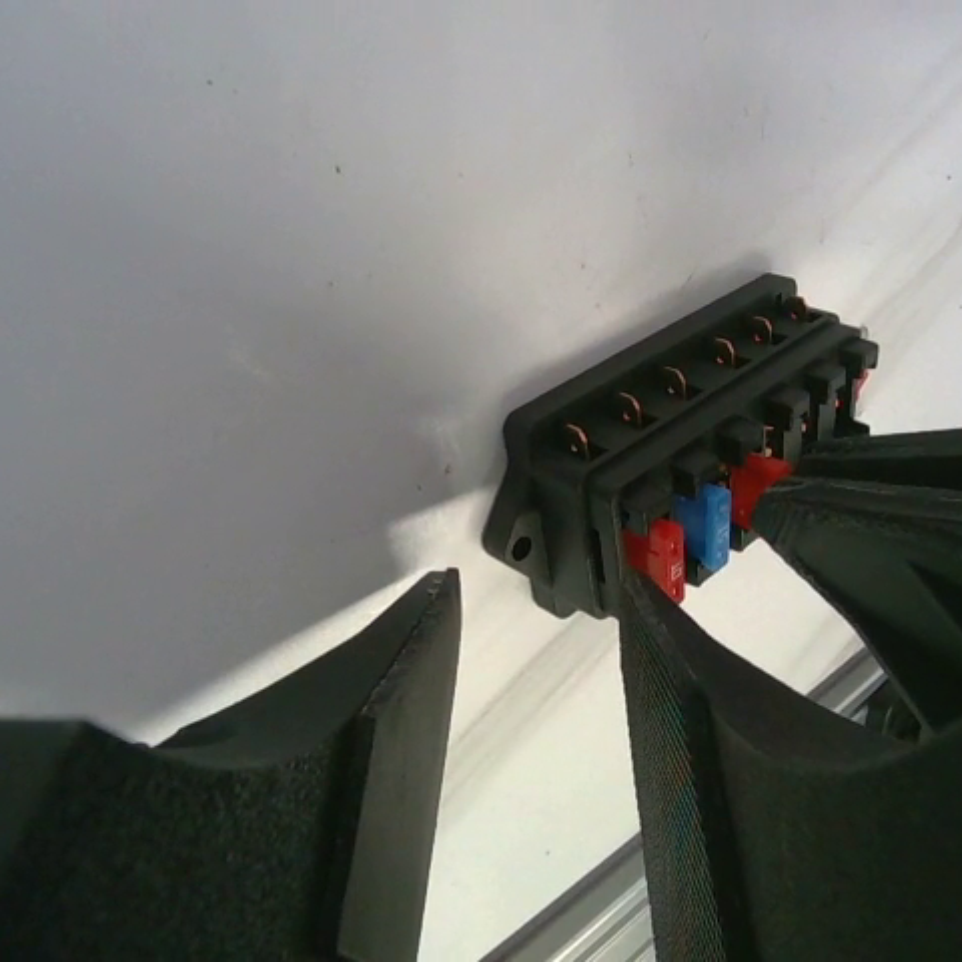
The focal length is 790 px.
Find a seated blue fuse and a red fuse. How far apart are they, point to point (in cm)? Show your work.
Seated blue fuse: pixel (702, 516), depth ~ 14.5 cm
Red fuse: pixel (656, 556), depth ~ 13.8 cm
Difference across the image ~ 1.2 cm
Depth difference = 14.5 - 13.8 = 0.7 cm
Straight-line distance = sqrt(difference across the image**2 + depth difference**2) = sqrt(1.2**2 + 0.7**2) = 1.4 cm
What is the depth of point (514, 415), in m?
0.146
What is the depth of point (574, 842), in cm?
23.0
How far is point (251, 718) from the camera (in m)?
0.079
